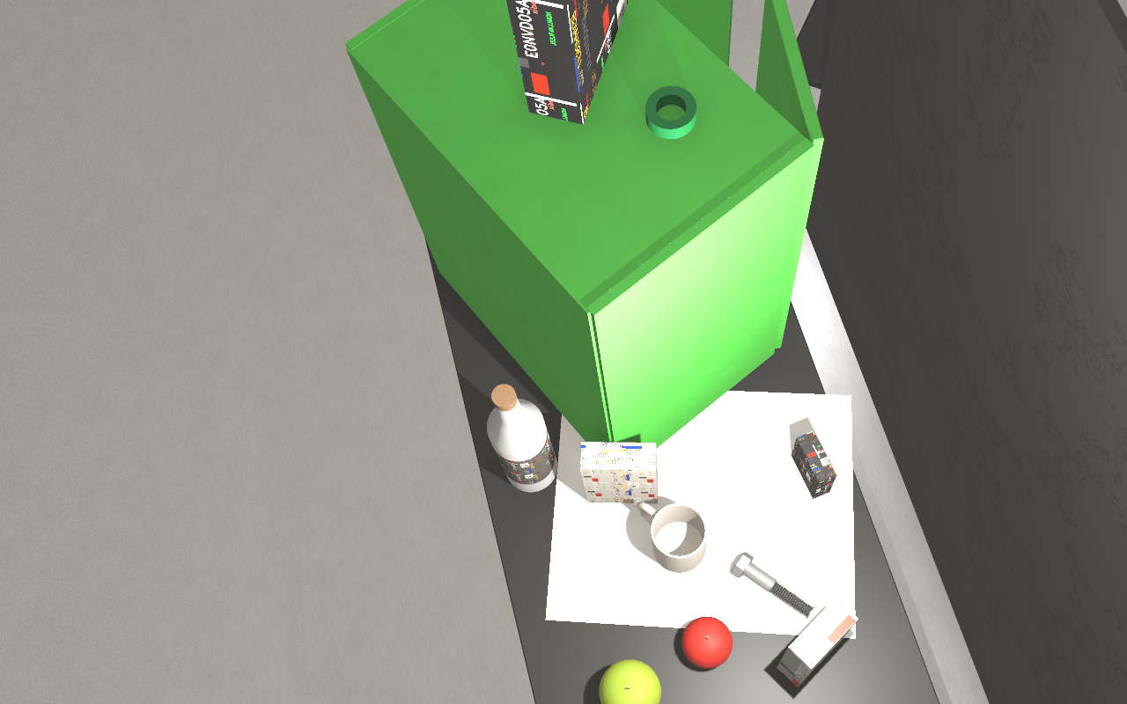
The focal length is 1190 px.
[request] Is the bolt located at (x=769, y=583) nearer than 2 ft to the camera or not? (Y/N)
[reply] N
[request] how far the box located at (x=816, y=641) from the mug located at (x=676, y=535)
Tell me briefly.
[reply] I'd say 1.0 ft.
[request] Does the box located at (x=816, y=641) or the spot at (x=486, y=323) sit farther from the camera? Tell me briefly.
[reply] The spot at (x=486, y=323) is farther.
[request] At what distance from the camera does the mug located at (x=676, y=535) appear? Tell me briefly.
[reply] Its depth is about 5.5 ft.
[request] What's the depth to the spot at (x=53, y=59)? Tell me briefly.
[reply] 10.8 ft.
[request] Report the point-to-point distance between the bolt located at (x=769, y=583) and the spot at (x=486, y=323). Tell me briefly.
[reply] About 1.9 ft, straight-line.
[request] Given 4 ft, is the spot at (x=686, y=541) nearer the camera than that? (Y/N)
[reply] N
